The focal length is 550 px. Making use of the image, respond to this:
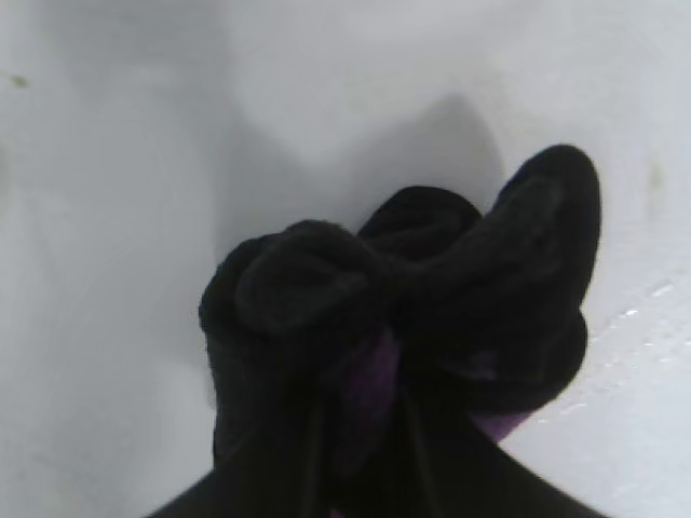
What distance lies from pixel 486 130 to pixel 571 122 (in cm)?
2.2

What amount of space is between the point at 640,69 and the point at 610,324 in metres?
0.066

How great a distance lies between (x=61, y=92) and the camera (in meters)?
0.155

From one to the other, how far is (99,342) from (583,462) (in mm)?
142

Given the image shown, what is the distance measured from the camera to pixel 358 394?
100 millimetres

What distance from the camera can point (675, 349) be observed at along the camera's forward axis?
0.148 metres

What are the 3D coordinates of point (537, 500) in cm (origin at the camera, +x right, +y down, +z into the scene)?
(2.2, 3.0, 6.5)

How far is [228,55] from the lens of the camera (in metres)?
0.150

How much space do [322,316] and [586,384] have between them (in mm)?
88

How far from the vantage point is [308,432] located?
0.084m

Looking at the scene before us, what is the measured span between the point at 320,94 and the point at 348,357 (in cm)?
7.8

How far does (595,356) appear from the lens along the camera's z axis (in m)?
0.150

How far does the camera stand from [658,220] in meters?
0.144

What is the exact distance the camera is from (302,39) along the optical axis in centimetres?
14.7

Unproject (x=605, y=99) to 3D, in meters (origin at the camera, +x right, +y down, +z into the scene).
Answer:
(0.065, -0.038, 0.142)

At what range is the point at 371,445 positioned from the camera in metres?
0.100

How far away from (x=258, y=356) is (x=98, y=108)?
0.093 metres

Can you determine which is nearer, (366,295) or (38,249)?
(366,295)

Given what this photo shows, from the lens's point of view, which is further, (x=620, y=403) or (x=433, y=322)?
(x=620, y=403)

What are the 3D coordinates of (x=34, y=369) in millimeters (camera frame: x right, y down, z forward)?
(-96, 37, 170)

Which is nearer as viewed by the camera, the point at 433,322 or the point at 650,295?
the point at 433,322
